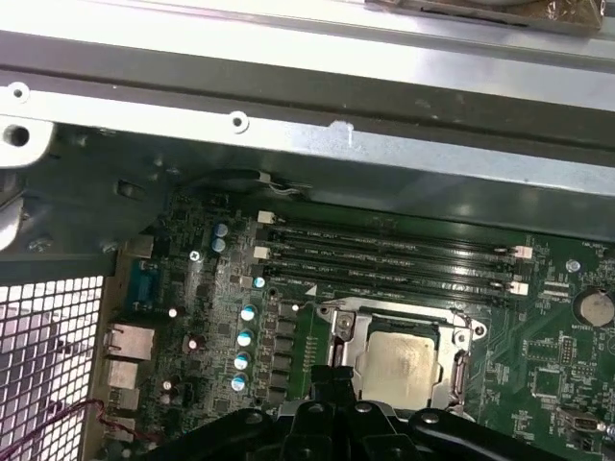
The camera is separated from the surface at <35, 244> by 5 inches.
For the case wall near <317, 144> versus the cpu cover near <404, 319>, closer to the camera is the case wall.
The distance from the camera to the surface at <553, 303> is 9 inches.
The distance from the camera to the surface at <290, 239> is 9 inches.
Taking depth into account, the cpu cover near <404, 319> and the case wall near <317, 144> are 7 inches apart.
